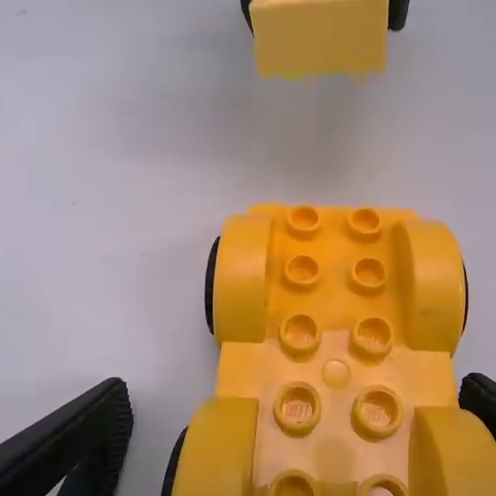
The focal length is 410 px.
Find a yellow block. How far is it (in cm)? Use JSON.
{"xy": [303, 36], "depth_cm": 9.2}
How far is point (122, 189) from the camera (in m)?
0.146
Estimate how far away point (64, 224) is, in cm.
13.7
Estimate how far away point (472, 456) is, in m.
0.066
